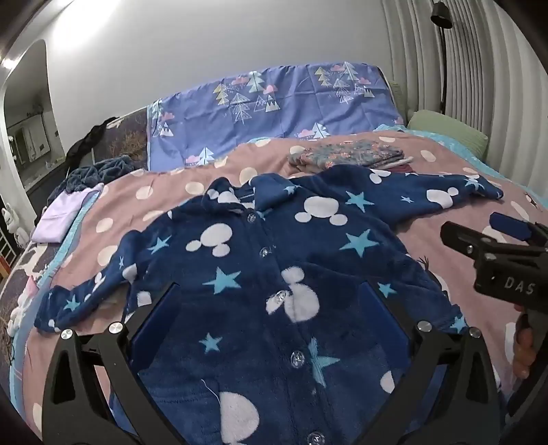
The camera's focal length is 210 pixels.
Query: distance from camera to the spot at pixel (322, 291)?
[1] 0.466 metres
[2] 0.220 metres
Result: 2
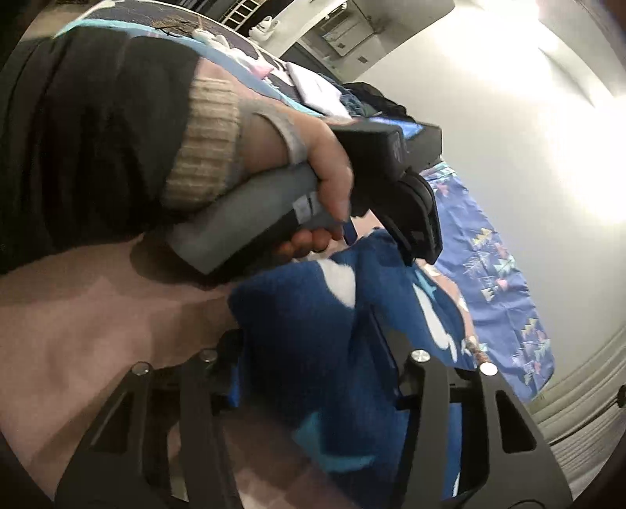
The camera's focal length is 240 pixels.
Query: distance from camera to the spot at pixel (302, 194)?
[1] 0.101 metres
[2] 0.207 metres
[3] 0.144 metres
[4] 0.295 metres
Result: 1
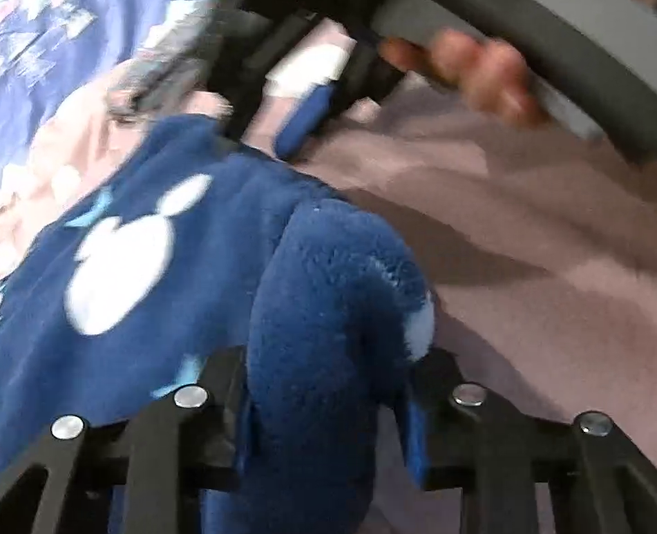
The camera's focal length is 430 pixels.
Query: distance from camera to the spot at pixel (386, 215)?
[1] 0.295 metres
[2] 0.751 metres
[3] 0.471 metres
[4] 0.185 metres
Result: 4
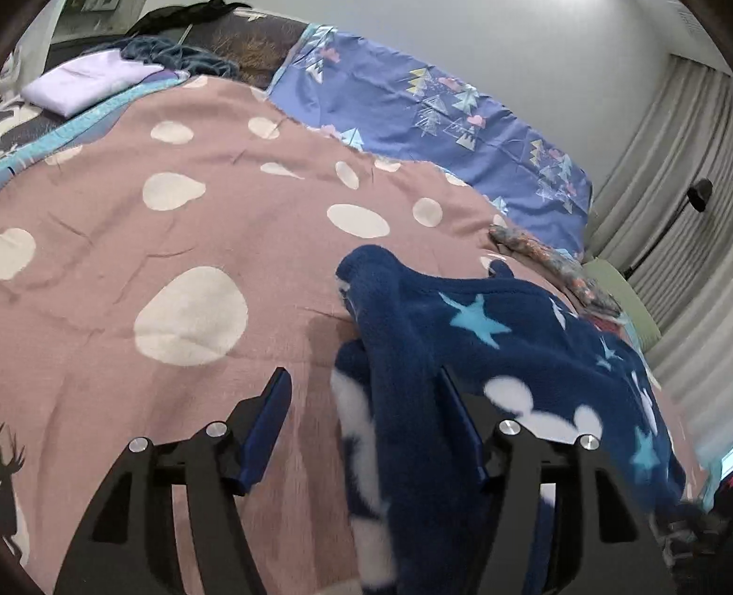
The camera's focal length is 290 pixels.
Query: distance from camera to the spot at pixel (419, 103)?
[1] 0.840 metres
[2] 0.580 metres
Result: 1
